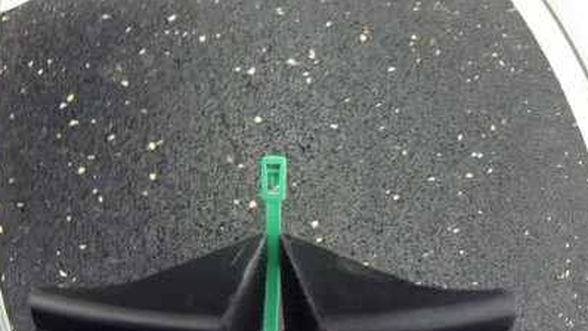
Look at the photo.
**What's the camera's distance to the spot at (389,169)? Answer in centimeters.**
23.7 cm

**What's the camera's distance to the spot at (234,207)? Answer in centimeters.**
21.5 cm

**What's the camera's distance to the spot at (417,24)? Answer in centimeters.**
27.9 cm

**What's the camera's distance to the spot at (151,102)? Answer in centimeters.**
22.5 cm

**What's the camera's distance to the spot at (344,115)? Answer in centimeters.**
24.3 cm

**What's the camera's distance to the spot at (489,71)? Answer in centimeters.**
28.0 cm

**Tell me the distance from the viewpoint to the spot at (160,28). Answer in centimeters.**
24.2 cm

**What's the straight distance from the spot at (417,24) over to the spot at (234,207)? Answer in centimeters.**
23.1 cm

